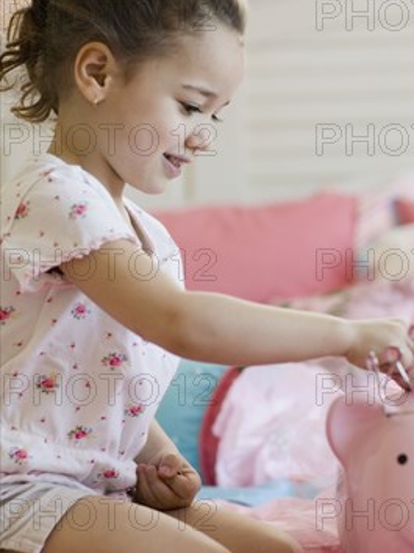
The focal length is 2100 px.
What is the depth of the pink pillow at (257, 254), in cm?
339.7
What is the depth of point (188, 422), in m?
3.026
